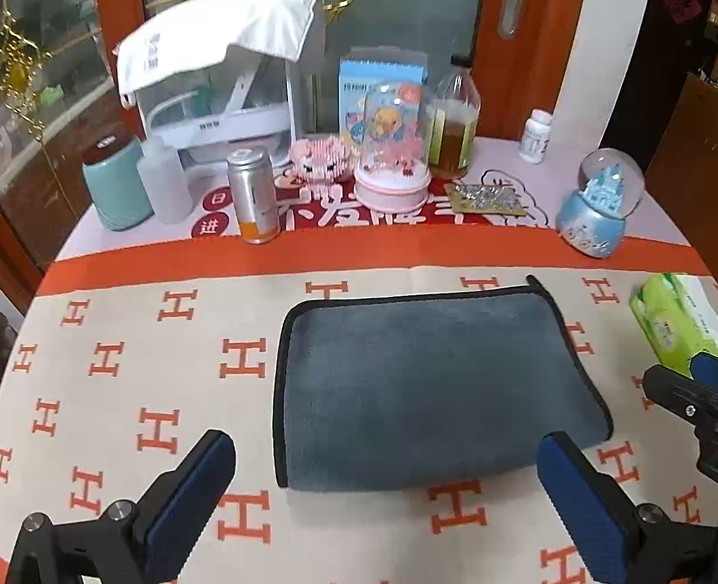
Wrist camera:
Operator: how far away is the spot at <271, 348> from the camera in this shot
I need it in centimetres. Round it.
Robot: I'd estimate 34cm.
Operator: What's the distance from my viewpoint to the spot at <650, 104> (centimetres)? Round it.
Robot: It's 156cm away.
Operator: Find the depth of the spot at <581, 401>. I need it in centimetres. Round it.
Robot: The camera is 28cm from the spot at <581, 401>.
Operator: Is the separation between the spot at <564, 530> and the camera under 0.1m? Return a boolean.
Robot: false
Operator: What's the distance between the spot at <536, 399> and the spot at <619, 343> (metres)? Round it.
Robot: It's about 0.16m.
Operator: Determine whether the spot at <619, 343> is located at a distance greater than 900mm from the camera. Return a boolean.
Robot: false
